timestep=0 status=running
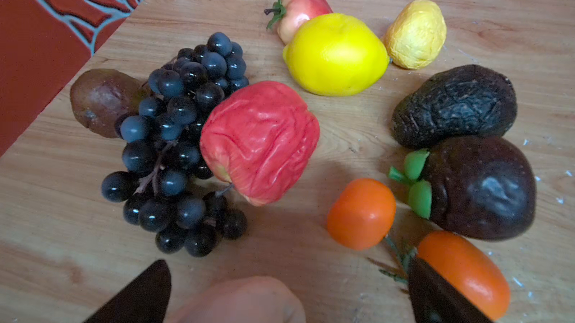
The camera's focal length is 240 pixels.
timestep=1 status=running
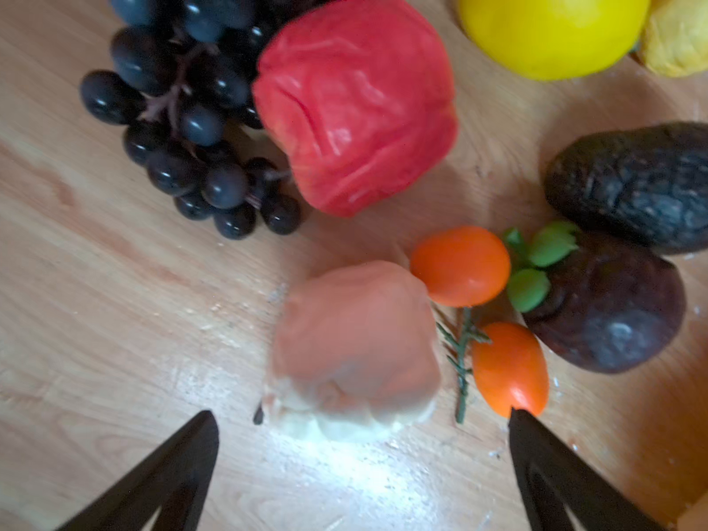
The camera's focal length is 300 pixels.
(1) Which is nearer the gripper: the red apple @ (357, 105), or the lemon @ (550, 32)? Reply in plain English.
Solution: Go with the red apple.
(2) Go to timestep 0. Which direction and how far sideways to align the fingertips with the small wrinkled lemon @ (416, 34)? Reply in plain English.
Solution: My estimate is 0.12m to the right.
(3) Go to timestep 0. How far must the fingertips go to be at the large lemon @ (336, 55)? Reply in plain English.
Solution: The gap is 0.15m.
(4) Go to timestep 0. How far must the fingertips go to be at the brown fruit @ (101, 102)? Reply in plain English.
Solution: My estimate: 0.17m.
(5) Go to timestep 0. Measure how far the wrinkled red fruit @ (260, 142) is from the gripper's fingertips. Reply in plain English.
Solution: Roughly 0.06m.
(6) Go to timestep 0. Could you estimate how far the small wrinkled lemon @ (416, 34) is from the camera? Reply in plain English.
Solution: Maybe 0.21m.
